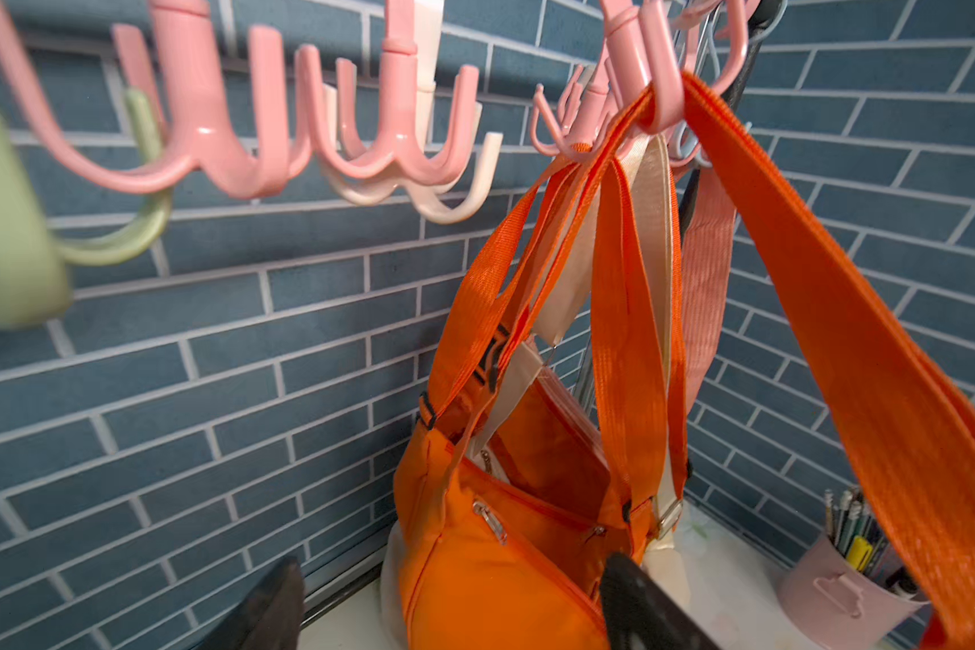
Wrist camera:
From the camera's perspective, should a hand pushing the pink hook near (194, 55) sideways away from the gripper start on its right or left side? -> right
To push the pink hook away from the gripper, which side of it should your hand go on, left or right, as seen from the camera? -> right
